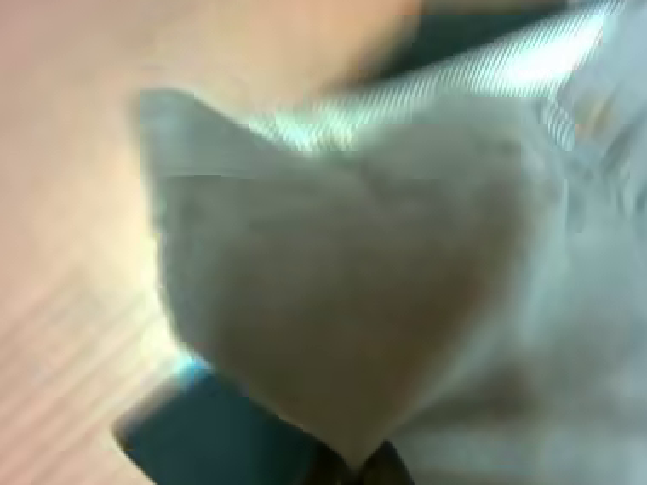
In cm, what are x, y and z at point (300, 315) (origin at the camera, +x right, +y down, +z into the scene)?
(-1.0, 3.3, 24.5)

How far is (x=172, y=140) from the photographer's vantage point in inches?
9.88

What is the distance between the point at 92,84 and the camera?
25.1cm

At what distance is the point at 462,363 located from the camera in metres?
0.247

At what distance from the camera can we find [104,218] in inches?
9.84

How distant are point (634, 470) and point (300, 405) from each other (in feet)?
0.539

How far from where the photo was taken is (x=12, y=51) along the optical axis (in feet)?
0.824

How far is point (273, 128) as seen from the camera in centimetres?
24.9

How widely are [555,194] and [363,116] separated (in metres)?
0.096

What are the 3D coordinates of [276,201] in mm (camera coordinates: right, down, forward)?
(-20, -18, 247)

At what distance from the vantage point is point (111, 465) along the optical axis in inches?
9.72

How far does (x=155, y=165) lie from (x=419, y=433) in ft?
0.552

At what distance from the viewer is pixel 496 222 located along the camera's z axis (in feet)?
0.811

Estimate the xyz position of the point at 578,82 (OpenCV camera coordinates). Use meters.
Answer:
(0.119, -0.075, 0.254)

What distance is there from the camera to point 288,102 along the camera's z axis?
0.253m

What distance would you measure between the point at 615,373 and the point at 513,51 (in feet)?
0.521

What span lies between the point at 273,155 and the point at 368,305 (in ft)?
0.259

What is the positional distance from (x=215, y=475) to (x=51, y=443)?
0.073m
